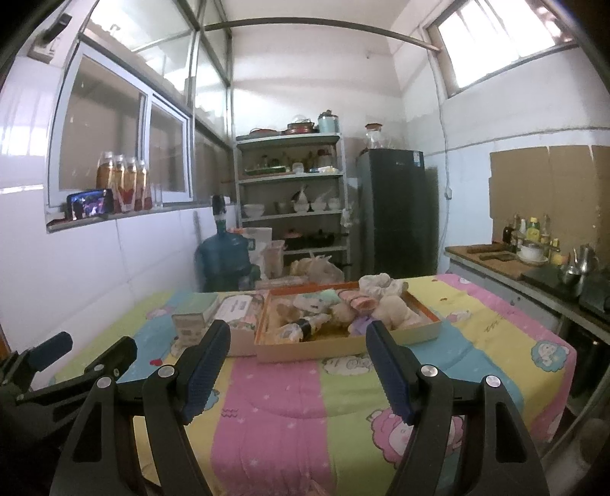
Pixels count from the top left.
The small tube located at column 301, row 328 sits 36.3 cm from the camera.
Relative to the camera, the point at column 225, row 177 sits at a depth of 210.8 cm.
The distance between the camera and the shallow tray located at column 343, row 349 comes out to 32.7 cm.
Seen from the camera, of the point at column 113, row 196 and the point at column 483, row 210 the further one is the point at column 483, row 210.
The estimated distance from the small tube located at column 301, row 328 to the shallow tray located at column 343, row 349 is 7.6 cm.
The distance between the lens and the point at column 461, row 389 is 6.6 cm.
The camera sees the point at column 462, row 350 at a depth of 28.5 cm.
